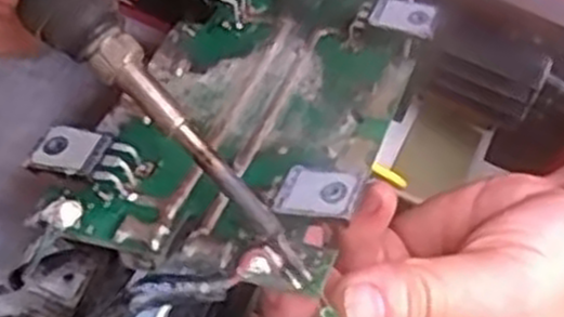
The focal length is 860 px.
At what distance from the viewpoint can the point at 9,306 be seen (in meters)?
0.326

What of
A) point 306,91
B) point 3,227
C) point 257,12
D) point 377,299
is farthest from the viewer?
point 3,227

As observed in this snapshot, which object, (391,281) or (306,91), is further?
(306,91)

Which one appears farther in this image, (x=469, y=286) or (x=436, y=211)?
(x=436, y=211)

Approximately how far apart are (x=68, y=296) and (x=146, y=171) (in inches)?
3.97

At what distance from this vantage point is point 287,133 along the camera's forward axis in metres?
0.254

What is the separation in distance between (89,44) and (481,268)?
0.126 meters

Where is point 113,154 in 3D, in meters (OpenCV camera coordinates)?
(-0.047, -0.001, 0.240)

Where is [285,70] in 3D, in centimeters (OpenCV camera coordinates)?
(0.1, -2.8, 27.5)

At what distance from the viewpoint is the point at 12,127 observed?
1.144ft

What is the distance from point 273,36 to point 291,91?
0.029 m

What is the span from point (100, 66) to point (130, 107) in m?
0.052

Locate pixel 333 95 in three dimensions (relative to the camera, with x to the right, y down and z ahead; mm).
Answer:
(16, -19, 264)

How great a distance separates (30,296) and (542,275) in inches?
7.33

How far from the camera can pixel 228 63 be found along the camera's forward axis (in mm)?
278

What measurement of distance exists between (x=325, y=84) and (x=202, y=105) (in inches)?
1.52

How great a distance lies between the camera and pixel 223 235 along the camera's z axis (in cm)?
22.9

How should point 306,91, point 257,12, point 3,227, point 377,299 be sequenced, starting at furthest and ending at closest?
point 3,227 > point 257,12 > point 306,91 > point 377,299

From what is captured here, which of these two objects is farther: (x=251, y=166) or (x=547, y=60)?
(x=547, y=60)

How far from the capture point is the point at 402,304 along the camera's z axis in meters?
0.239

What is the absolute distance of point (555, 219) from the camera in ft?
0.875

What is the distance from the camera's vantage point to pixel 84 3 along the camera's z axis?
210 millimetres

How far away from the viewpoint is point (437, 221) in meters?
0.302
